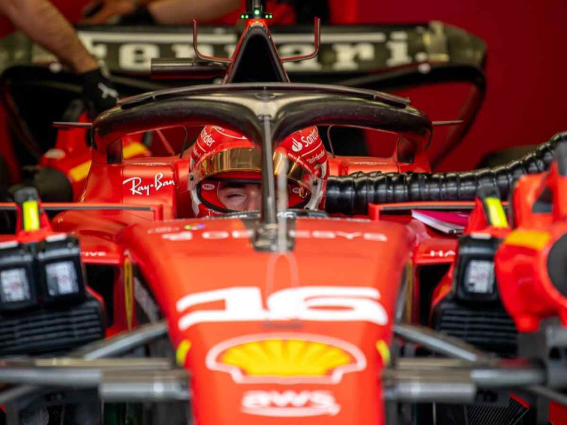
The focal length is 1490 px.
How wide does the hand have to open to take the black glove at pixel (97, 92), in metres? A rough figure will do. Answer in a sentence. From the image, the width of the black glove at pixel (97, 92) is estimated at 0.1 m.
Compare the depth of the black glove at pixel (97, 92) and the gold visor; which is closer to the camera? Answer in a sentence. Checking the black glove at pixel (97, 92) against the gold visor, the one with less depth is the gold visor.
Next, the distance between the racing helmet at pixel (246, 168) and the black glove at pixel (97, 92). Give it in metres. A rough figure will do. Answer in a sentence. The black glove at pixel (97, 92) lies at a distance from the racing helmet at pixel (246, 168) of about 1.0 m.
